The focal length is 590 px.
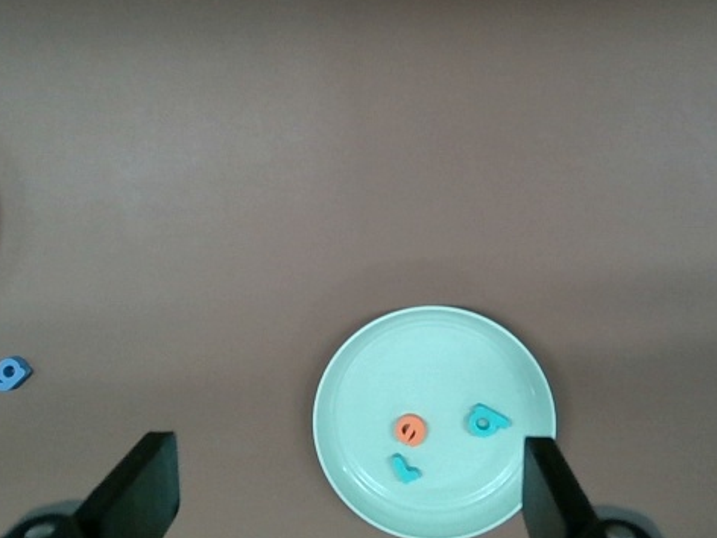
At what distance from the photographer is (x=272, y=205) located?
1.655ft

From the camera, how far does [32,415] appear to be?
554 millimetres

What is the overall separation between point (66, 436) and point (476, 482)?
1.207 feet

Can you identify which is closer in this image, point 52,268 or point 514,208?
point 514,208

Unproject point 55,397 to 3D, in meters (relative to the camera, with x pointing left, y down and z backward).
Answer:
(0.271, 0.114, -0.549)

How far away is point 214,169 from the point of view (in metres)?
0.507

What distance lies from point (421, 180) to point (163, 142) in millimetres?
224

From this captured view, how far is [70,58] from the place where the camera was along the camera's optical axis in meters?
0.512

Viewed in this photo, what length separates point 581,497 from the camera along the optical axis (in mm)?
119

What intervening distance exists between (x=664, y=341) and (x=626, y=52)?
24.0 centimetres

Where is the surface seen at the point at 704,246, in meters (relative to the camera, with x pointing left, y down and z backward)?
(-0.284, -0.018, -0.464)

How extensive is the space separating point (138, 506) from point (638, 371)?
1.478 feet

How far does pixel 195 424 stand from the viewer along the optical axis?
21.11 inches

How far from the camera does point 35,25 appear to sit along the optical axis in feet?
1.680

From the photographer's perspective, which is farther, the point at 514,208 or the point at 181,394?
the point at 181,394

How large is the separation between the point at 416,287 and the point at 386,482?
170mm

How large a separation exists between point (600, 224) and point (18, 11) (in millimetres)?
531

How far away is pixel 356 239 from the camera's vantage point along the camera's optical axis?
499 millimetres

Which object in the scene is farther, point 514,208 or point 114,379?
point 114,379

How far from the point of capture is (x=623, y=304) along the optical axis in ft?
1.568

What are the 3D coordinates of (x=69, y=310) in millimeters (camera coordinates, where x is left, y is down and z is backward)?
(256, 36, -538)
